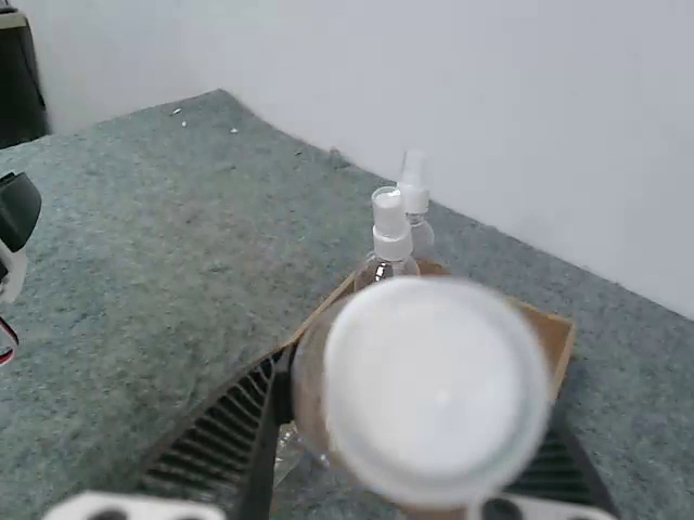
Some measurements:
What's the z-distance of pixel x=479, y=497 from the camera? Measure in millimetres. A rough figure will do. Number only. 76
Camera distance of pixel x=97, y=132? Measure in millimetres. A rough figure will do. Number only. 605
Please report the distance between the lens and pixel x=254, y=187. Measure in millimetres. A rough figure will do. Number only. 540
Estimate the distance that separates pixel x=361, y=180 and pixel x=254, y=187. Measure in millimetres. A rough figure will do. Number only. 123
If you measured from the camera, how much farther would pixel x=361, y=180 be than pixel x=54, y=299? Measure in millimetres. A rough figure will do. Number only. 181
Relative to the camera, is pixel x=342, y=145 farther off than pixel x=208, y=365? yes
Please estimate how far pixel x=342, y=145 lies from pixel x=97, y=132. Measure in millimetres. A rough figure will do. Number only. 302
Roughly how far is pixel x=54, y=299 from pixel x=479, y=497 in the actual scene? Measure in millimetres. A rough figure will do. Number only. 406
